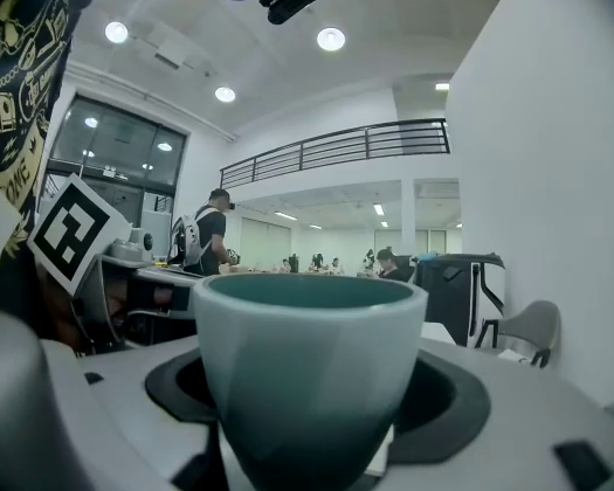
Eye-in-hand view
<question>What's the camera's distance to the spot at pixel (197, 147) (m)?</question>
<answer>About 4.51 m from the camera.</answer>
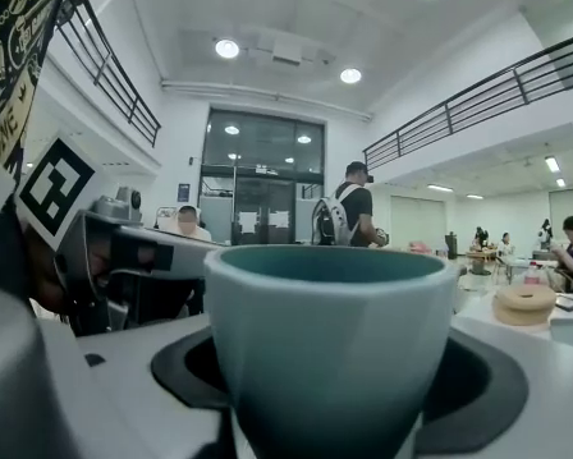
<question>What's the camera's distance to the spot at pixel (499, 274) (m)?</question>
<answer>About 3.04 m from the camera.</answer>
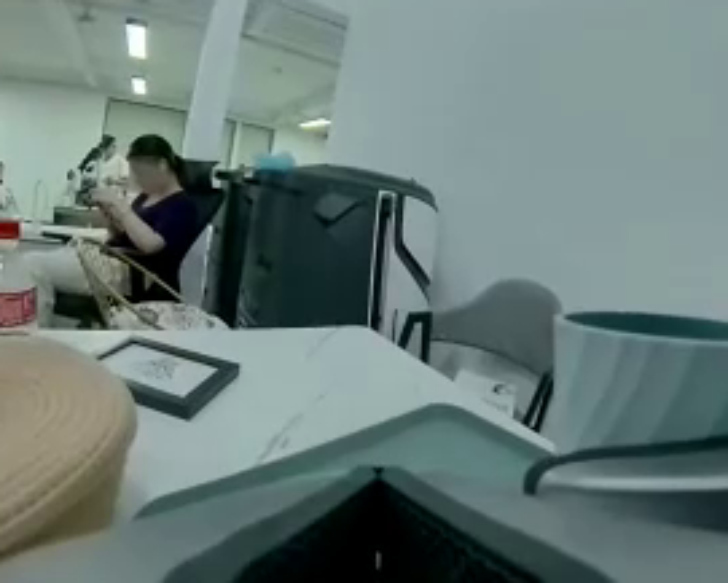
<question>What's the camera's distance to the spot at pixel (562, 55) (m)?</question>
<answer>About 1.22 m from the camera.</answer>
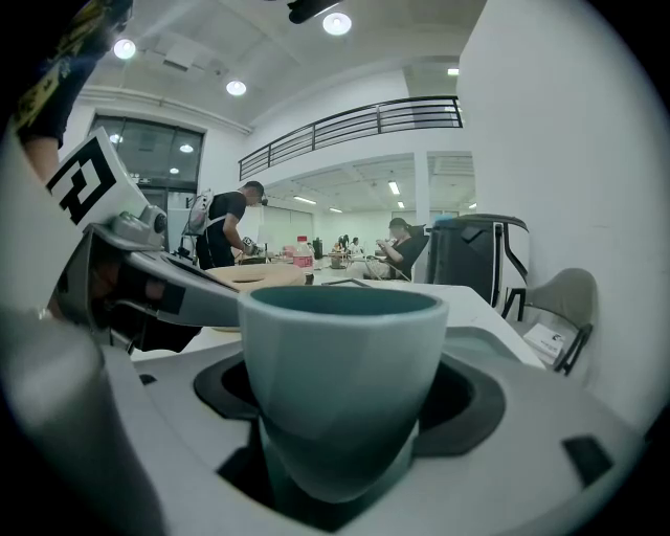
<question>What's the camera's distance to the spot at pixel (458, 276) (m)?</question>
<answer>About 0.93 m from the camera.</answer>
